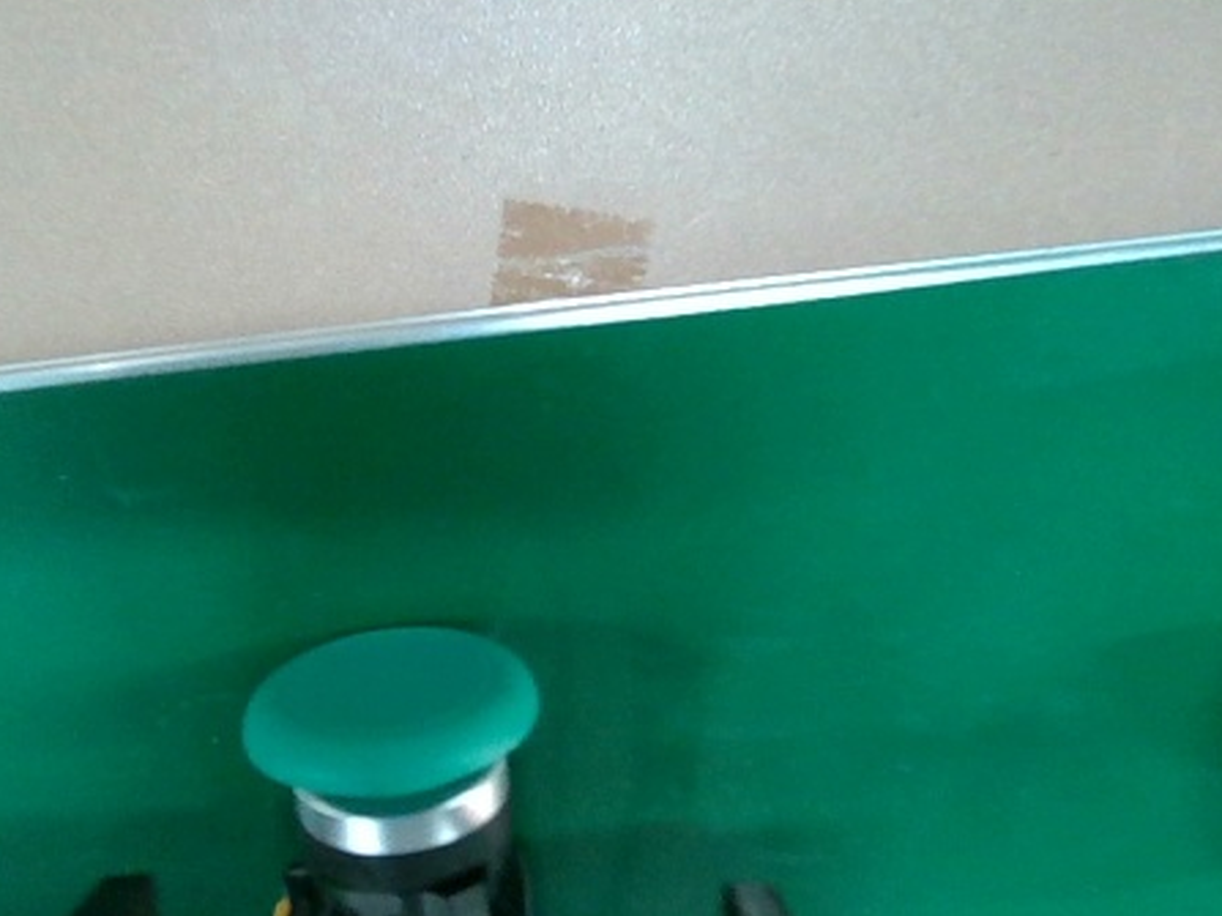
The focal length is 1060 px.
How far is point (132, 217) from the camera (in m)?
0.20
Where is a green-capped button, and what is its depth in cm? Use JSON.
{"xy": [392, 712], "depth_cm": 14.3}
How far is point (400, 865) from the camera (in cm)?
13.8
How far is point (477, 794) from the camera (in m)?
0.14
